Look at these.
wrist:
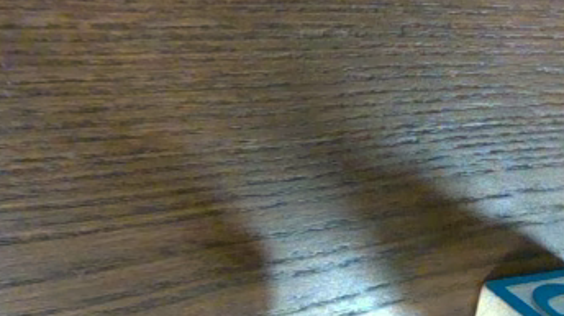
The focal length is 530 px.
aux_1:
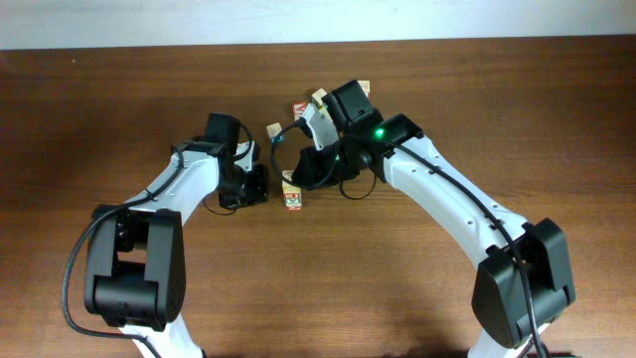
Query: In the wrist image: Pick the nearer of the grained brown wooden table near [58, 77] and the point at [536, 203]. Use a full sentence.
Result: Looking at the grained brown wooden table near [58, 77] and the point at [536, 203], the camera sits closer to the grained brown wooden table near [58, 77].
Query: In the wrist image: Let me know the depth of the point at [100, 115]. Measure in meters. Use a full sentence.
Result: The point at [100, 115] has a depth from the camera of 0.085 meters.
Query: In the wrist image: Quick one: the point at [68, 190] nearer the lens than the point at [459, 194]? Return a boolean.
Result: true
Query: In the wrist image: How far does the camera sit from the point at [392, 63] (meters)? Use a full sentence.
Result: The distance between the lens and the point at [392, 63] is 0.096 meters.
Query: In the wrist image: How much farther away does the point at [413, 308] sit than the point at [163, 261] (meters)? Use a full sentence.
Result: The point at [413, 308] is more remote from the camera than the point at [163, 261] by 0.020 meters.
